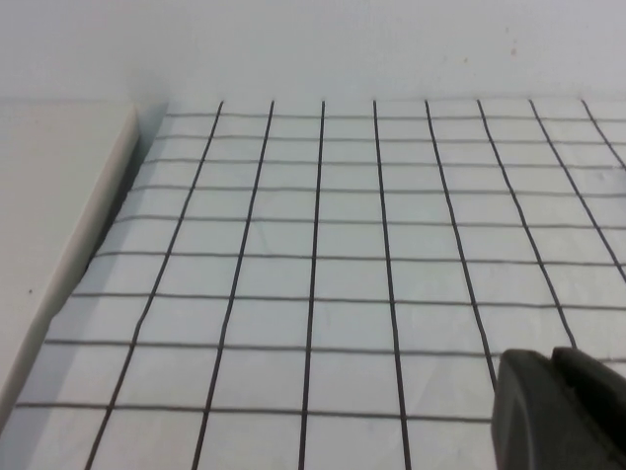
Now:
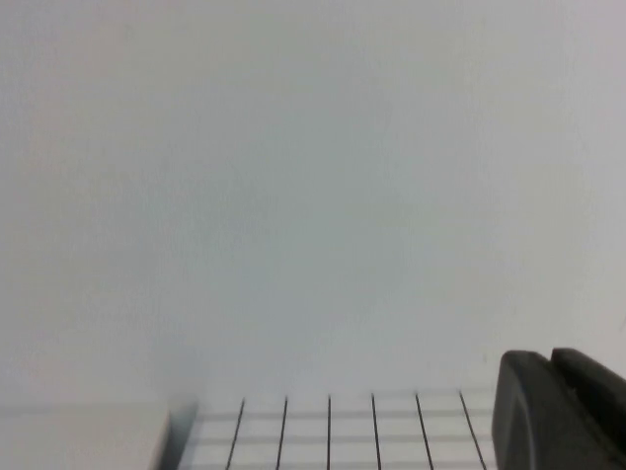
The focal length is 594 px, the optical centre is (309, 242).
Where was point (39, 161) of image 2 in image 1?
out of view
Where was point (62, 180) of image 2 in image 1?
out of view
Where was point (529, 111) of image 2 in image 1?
out of view
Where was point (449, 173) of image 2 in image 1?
out of view
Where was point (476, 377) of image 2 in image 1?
[503, 76]
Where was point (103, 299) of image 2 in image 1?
out of view
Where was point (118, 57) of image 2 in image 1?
out of view
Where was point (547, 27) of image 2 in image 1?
out of view
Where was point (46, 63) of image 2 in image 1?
out of view
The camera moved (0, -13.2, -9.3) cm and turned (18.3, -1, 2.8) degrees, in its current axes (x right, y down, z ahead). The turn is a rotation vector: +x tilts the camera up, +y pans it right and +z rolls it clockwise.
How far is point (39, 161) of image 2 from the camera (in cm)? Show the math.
Same point in image 1: out of view, so can't triangulate
Depth by eye ≈ 56.3 cm
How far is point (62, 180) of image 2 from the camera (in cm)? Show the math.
Same point in image 1: out of view, so can't triangulate
Depth by eye ≈ 57.0 cm
